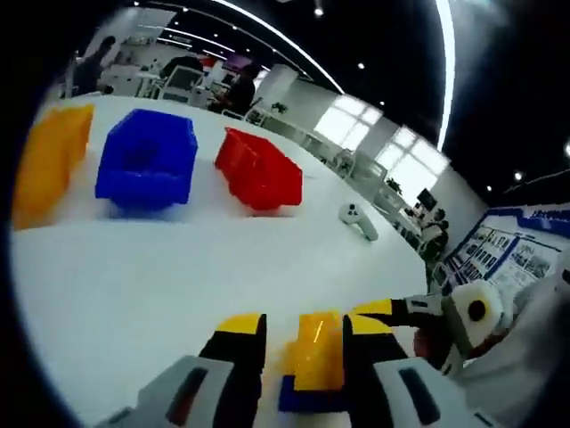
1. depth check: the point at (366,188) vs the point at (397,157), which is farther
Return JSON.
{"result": "point at (397,157)"}
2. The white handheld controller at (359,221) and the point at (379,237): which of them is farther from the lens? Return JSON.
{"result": "point at (379,237)"}
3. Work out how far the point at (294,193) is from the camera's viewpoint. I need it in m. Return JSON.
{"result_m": 0.328}
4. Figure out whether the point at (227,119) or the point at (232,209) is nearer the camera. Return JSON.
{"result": "point at (232,209)"}
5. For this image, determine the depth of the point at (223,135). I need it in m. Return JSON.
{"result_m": 0.506}
